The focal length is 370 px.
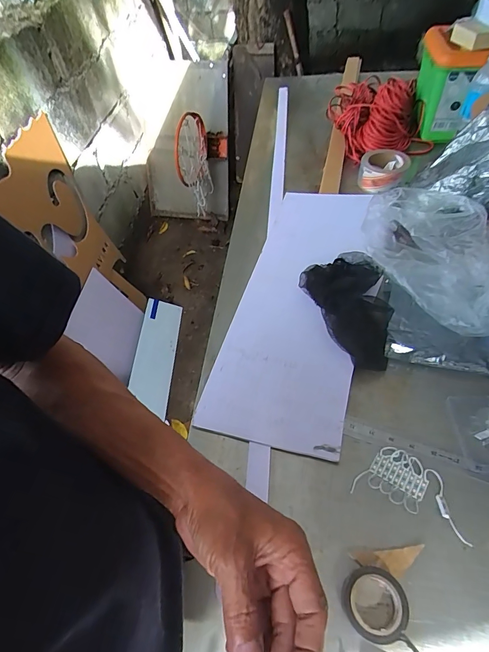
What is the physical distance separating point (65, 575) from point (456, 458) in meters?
0.439

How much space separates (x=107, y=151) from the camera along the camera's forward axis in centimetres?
157.7

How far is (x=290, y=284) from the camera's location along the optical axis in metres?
0.616

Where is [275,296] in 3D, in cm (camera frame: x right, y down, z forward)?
(5.2, -4.9, 61.6)

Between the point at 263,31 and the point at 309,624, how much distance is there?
202.5 cm

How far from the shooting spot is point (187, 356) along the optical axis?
4.871ft

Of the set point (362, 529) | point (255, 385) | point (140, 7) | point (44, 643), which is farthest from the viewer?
point (140, 7)

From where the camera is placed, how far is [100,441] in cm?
31.3

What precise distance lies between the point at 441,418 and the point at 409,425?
4.5 cm

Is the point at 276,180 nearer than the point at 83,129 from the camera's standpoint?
Yes

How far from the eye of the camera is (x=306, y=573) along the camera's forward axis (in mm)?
252

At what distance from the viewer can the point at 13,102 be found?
1048 millimetres

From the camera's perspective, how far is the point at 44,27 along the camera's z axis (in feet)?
3.851

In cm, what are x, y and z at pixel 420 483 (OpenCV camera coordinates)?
(21.0, 18.7, 43.9)

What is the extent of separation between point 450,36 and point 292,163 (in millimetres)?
453

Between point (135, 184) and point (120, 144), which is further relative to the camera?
point (135, 184)

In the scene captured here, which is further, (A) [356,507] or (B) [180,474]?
(A) [356,507]

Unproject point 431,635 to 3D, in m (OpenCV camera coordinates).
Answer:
(0.182, 0.301, 0.359)

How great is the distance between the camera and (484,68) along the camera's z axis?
0.759 m

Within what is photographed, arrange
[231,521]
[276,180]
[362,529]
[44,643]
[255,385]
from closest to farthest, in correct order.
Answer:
1. [44,643]
2. [231,521]
3. [362,529]
4. [255,385]
5. [276,180]

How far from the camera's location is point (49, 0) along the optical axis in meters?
1.215

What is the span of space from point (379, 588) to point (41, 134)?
1408mm

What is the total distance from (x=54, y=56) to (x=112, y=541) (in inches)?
59.60
